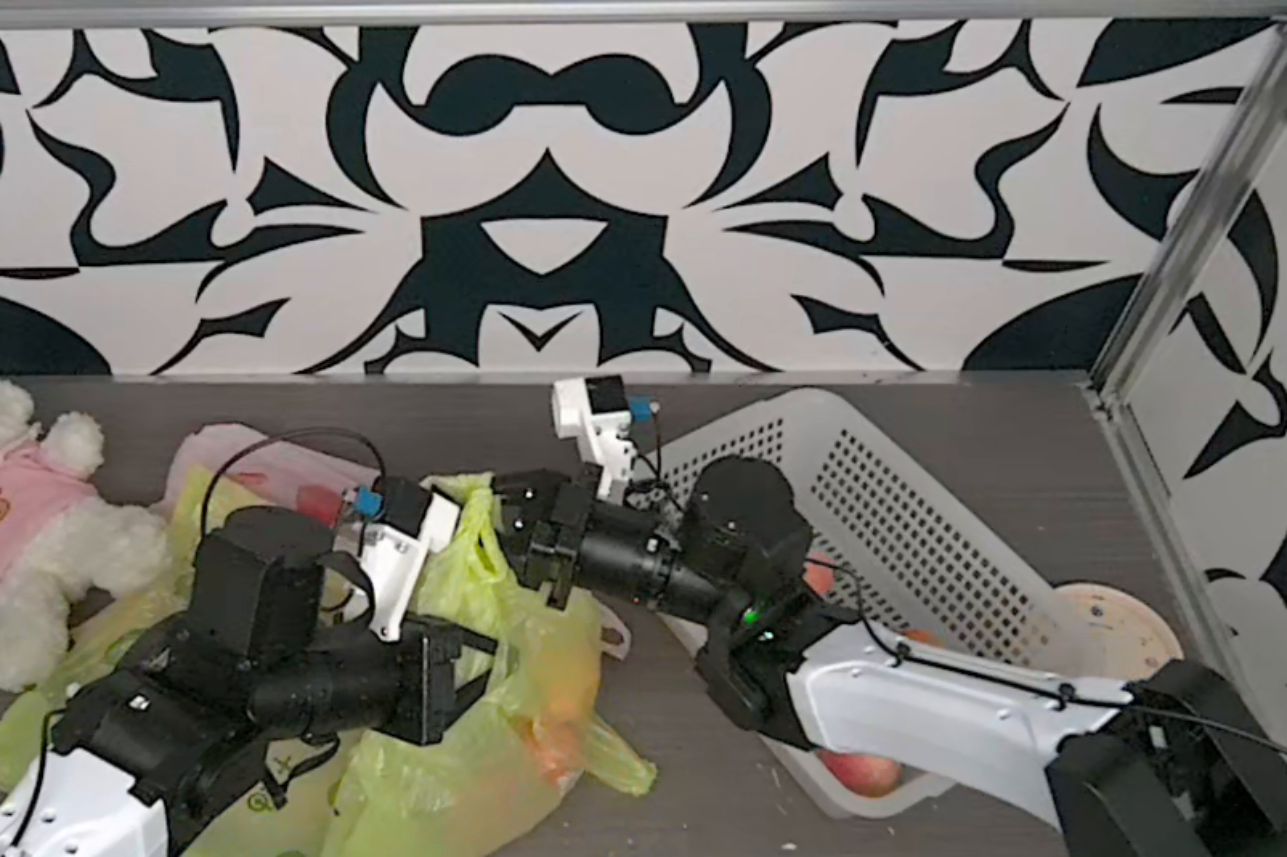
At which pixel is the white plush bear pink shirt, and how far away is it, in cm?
(21, 514), 100.4 cm
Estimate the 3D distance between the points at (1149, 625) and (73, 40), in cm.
100.9
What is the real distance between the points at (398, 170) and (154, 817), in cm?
70.9
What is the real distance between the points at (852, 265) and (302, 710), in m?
0.78
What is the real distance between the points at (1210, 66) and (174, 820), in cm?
100.9
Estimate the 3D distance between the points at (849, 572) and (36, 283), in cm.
81.2
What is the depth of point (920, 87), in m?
1.04
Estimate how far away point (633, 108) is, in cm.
104.3
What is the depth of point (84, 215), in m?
1.12
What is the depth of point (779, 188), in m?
1.11
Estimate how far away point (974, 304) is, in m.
1.20
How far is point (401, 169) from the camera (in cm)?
108.9
